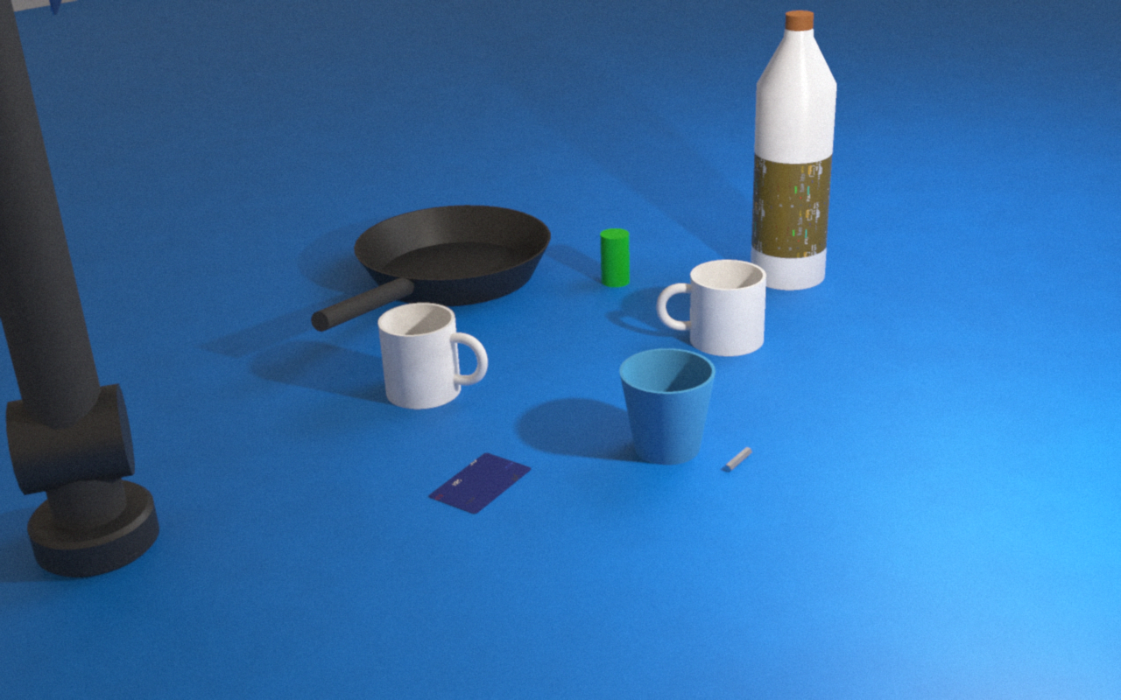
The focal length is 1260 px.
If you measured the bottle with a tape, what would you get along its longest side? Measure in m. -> 0.32 metres end to end.
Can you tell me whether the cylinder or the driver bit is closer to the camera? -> The driver bit sits closer.
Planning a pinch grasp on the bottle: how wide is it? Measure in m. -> Probably around 0.09 metres.
